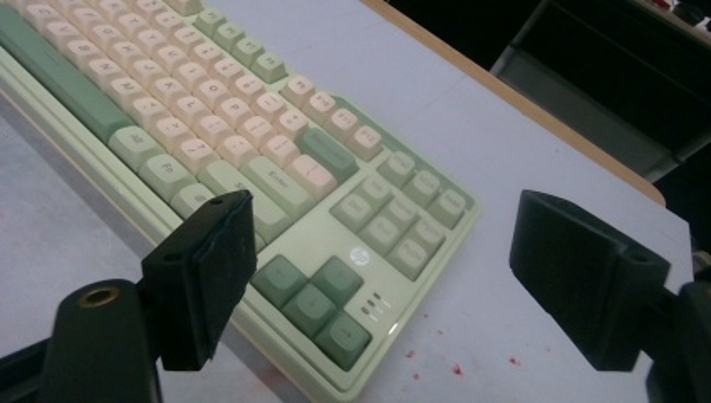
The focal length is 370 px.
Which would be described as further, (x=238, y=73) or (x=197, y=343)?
(x=238, y=73)

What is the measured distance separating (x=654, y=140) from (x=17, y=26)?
70.45 inches

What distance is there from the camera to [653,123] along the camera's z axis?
1.367 metres

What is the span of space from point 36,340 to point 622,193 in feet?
1.543

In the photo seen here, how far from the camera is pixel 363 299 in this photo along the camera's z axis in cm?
17.3

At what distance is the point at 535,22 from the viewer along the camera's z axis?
4.645ft

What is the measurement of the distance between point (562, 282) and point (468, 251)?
0.568 feet

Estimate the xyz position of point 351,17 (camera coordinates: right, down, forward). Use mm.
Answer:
(-4, -212, 419)

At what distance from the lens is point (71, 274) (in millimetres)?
158

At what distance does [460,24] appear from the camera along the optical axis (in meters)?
1.596

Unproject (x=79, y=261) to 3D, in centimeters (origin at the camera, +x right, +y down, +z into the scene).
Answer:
(-12.4, 2.7, 16.3)

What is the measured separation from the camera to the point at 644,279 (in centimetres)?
6.6

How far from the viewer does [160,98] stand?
20.4cm

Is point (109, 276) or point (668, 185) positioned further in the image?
point (668, 185)

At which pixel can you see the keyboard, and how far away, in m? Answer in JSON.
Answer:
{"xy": [208, 109], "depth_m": 0.208}

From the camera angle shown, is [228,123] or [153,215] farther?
[228,123]

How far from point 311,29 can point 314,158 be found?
0.220 metres

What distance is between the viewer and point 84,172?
0.182 metres
